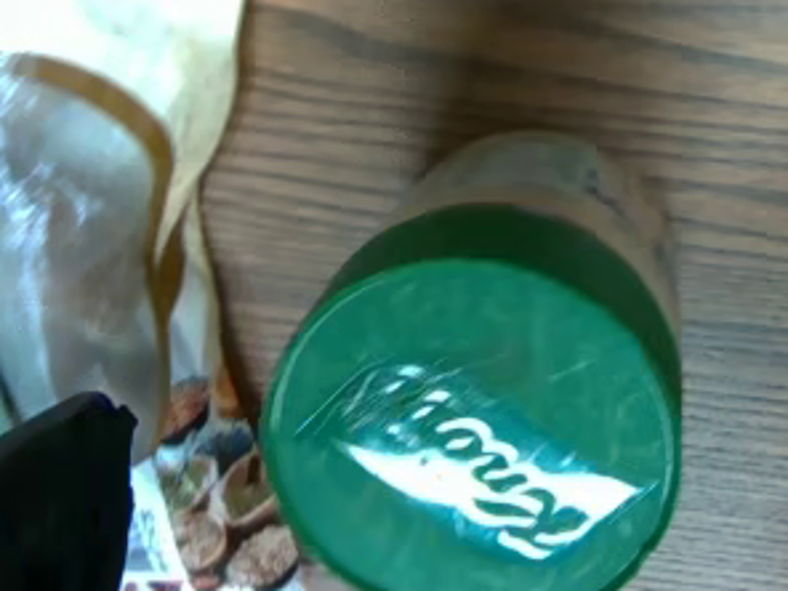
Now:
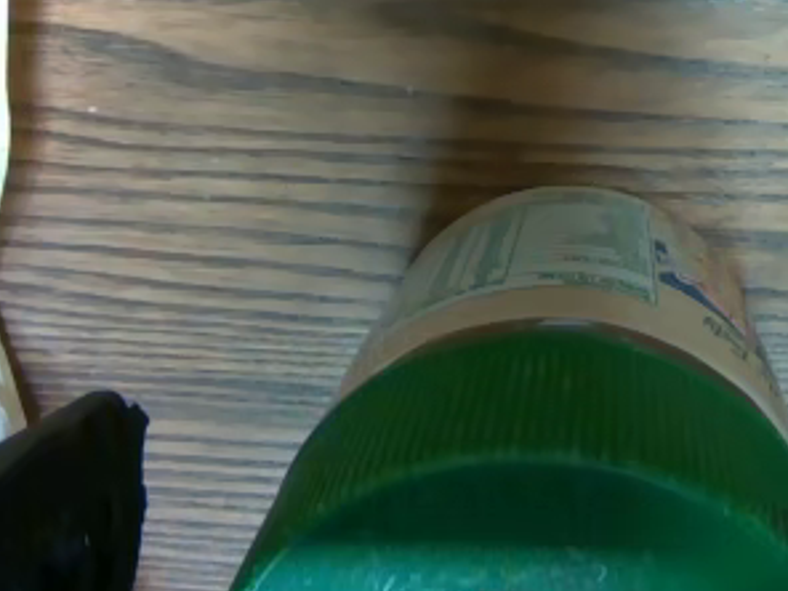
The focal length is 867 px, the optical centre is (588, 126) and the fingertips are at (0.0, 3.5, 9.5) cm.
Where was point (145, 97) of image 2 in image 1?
[326, 62]
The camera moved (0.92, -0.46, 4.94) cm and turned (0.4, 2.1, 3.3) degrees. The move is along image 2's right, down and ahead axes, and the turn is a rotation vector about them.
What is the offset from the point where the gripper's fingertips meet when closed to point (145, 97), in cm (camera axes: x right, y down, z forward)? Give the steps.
In image 1: (326, 62)
Lens distortion: small
Without the rotation = (326, 62) rotated by (-0.4, -2.1, -3.3) degrees = (288, 84)
Disparity in x = 288 - 145 = 143 px
Pixels from centre = 288 - 588 = -300 px
Depth = (focal length * move right - pixels from centre * move ahead) / disparity = (867 * 0.92 - (-300) * 4.94) / 143 = (797.64 - (-1482)) / 143 = 2279.64 / 143 = 15.9 cm
Right of the camera = (x - centre x) * depth / focal length = (145 - 588) * 15.9 / 867 = -8.1 cm
Down from the camera = (y - centre y) * depth / focal length = (97 - 126) * 15.9 / 867 = -0.5 cm
From the fingertips = (right, down, depth) - fingertips = (-8.1, -0.5, 15.9) - (0.0, 3.5, 9.5) = (-8.1, -4.0, 6.4) cm
If I closed now, would that point be between the fingertips? no
